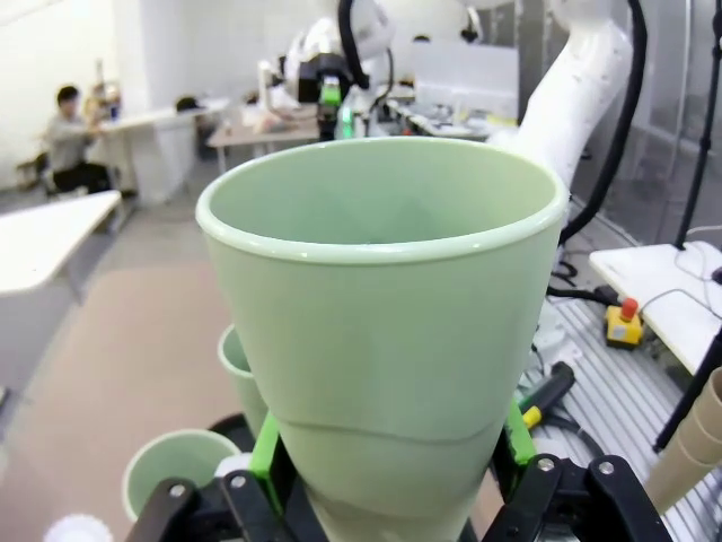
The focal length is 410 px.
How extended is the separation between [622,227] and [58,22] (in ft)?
19.280

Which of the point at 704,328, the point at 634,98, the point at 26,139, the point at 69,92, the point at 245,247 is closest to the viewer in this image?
the point at 245,247

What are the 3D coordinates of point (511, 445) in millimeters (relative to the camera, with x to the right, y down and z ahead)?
(44, 49, 108)

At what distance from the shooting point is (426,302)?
0.062 metres

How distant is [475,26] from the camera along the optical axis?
7.860 ft

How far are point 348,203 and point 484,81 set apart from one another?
80.19 inches

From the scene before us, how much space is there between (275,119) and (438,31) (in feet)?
9.785

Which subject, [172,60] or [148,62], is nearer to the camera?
[148,62]

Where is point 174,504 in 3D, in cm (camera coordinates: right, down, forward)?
(-4.6, 5.5, 8.3)

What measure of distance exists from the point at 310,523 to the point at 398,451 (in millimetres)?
337

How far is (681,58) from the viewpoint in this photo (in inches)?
71.50

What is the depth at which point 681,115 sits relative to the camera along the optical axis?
2003mm

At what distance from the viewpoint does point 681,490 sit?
37.0cm

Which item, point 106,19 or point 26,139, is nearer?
point 106,19

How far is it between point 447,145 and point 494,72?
6.556 ft

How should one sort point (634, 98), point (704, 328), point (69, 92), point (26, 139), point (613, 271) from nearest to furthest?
point (634, 98)
point (704, 328)
point (613, 271)
point (69, 92)
point (26, 139)

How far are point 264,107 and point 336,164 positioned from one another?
1921 mm

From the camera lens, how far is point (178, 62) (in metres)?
3.532

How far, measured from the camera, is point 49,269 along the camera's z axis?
0.798 m

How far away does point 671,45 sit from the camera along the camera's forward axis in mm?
1860

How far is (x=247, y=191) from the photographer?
0.103 m

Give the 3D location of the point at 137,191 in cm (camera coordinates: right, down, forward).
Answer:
(-206.7, -79.8, 336.5)

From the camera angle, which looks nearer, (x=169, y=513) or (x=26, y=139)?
(x=169, y=513)
